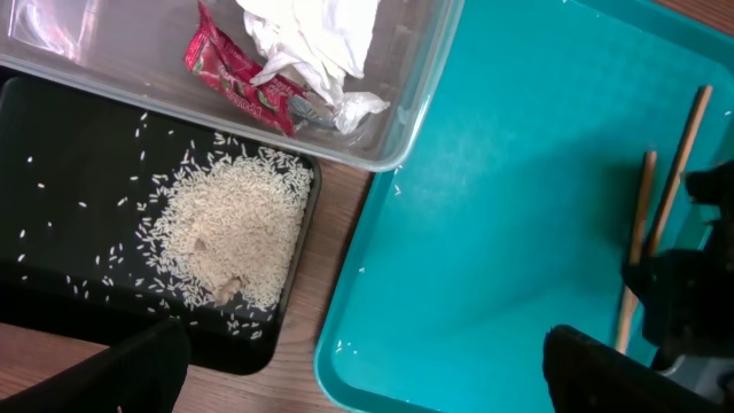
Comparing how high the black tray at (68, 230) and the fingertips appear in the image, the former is higher.
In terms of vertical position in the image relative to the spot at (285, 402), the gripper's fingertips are further up.
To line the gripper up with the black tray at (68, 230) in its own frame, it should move 0.249m to the left and 0.079m down.
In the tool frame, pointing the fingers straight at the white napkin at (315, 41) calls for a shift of 0.037m to the left and 0.062m up.
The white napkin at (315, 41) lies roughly 0.223m from the fingertips.
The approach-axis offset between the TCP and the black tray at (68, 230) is 0.194m.
